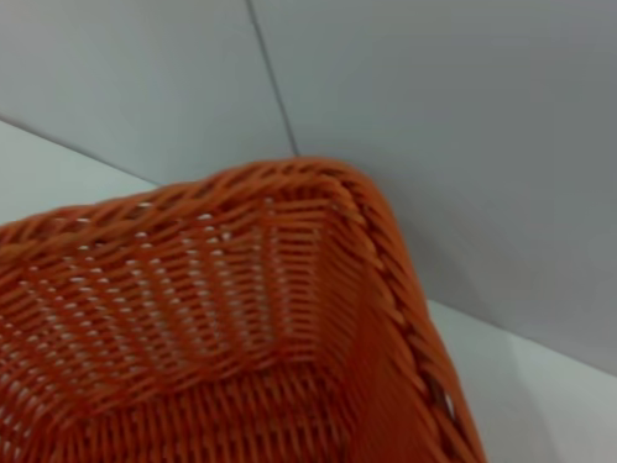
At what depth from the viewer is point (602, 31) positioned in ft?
0.635

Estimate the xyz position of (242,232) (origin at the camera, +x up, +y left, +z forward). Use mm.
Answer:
(-1, 27, 302)

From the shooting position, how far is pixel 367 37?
0.247 metres

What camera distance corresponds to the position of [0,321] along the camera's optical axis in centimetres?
31.3

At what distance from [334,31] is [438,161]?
0.059 metres

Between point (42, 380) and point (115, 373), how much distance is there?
3.2 cm

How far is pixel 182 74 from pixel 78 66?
9.3 cm

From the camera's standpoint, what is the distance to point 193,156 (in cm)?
39.0

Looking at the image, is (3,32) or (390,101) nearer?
(390,101)

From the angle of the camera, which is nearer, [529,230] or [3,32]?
[529,230]

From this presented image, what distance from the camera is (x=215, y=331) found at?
0.337 meters

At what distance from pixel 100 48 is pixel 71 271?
126 mm

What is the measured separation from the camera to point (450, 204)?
0.284m

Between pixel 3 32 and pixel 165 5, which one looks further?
pixel 3 32

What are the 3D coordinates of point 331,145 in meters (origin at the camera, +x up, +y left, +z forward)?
(0.035, -0.010, 0.304)

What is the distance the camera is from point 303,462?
1.019 ft

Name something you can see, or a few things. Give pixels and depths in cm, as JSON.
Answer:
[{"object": "orange basket", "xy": [208, 414], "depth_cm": 33.8}]

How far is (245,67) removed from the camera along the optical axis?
0.996 feet
